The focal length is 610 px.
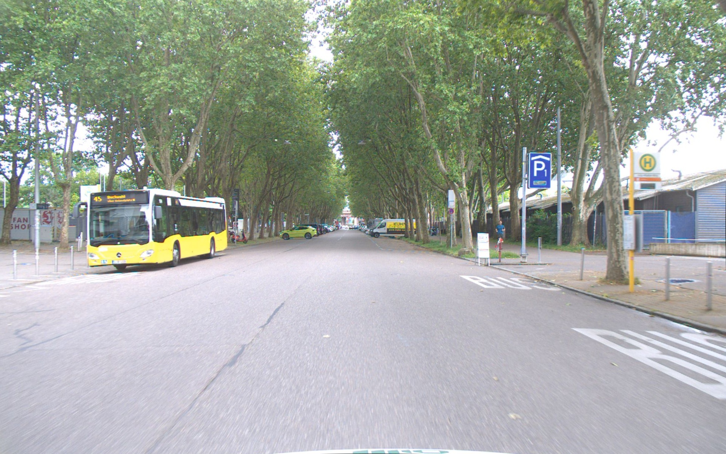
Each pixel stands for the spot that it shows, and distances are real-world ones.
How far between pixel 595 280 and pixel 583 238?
21793 mm

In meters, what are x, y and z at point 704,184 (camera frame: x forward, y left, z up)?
(35.99, -19.76, 2.15)

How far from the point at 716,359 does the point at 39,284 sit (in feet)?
61.6

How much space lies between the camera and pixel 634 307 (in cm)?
1290

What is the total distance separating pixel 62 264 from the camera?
28377mm

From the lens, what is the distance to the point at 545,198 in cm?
7437

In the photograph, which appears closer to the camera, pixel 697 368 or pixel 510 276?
pixel 697 368

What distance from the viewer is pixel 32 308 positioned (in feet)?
41.1

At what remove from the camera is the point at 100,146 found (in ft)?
171

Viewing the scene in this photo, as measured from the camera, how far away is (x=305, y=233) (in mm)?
75718

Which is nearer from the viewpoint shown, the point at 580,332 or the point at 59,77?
the point at 580,332

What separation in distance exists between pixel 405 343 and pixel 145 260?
17.0 metres

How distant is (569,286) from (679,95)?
84.0 ft

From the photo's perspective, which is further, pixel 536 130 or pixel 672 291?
pixel 536 130

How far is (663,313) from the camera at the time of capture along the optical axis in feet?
38.8

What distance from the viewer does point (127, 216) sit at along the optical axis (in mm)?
22926

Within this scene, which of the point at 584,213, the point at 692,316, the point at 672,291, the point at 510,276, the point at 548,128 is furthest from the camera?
the point at 548,128

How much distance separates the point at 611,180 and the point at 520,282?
3.77 metres

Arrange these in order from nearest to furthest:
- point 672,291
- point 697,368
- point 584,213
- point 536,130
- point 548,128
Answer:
point 697,368
point 672,291
point 584,213
point 536,130
point 548,128

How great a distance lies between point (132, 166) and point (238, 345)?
58.0 meters

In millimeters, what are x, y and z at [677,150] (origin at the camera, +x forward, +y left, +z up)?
(40035, -20255, 4578)

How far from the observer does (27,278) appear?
21.2 meters

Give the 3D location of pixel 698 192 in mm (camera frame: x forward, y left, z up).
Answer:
(36212, -19572, 1768)
